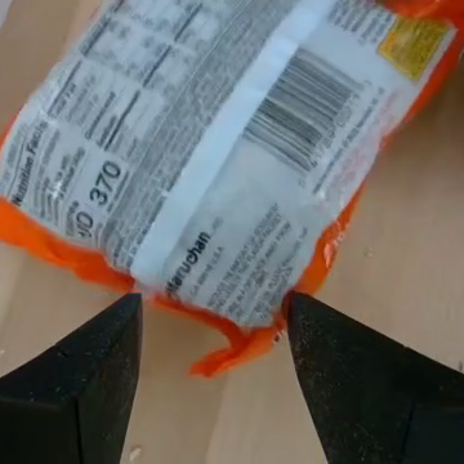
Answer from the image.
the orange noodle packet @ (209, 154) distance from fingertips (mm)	40
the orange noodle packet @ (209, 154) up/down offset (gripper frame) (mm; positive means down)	-39
